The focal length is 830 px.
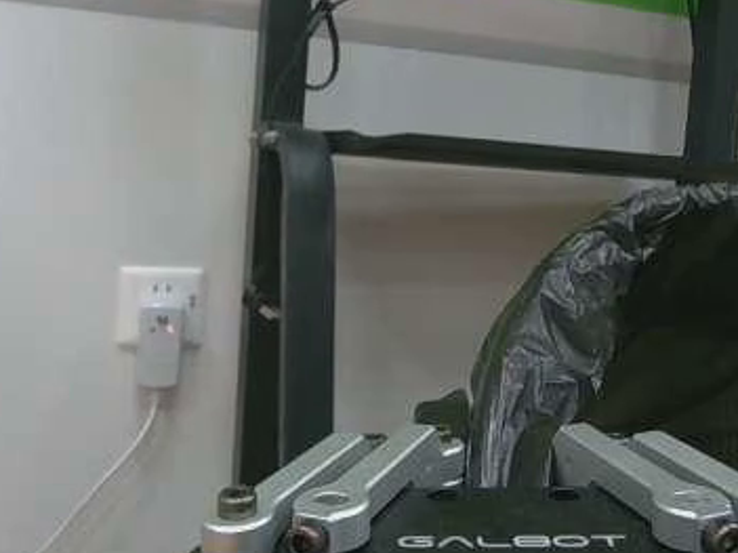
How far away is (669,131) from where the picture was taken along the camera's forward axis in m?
1.060

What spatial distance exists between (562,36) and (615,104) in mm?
114

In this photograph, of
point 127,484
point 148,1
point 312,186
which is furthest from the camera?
point 127,484

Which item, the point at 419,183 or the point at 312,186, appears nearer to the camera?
the point at 312,186

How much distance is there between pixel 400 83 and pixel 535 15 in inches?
7.60

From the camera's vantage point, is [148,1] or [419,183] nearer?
[148,1]

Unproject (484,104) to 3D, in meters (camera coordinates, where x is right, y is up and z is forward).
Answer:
(0.140, 0.207, 0.975)

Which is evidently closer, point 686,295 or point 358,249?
point 686,295

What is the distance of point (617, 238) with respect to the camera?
228 millimetres

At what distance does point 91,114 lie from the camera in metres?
0.853

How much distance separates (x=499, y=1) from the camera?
3.144 ft

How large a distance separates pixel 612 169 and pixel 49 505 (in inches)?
26.25

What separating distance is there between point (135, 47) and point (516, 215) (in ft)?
1.556

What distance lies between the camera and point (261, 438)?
0.809m

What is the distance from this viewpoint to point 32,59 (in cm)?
82.9

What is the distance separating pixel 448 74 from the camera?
3.135ft

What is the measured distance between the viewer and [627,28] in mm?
1015

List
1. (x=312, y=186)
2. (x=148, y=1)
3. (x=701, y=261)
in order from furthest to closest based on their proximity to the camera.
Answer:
(x=148, y=1) → (x=312, y=186) → (x=701, y=261)

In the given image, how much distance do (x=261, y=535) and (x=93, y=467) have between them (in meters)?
0.839

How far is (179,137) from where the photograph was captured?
2.889 ft

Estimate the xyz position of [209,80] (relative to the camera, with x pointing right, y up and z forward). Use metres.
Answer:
(-0.167, 0.207, 0.880)

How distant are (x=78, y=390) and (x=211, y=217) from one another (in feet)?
0.732

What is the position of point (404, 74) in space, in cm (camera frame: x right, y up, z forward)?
(4.2, 23.2, 94.1)
